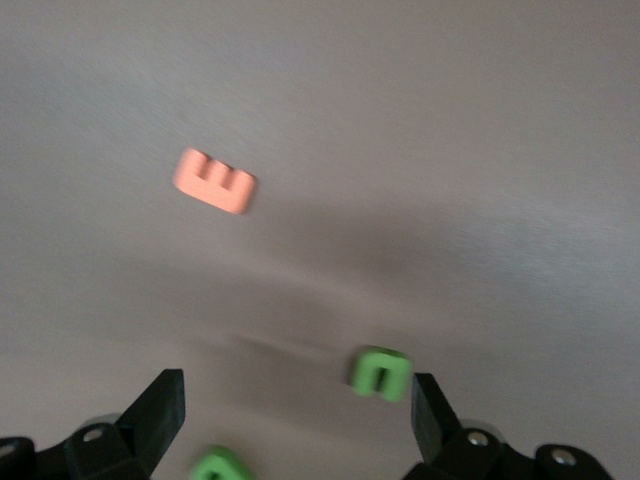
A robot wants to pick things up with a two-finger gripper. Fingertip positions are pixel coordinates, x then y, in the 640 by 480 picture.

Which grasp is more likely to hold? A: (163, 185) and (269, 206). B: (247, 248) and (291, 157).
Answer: A

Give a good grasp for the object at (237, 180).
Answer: [[201, 223], [235, 141]]

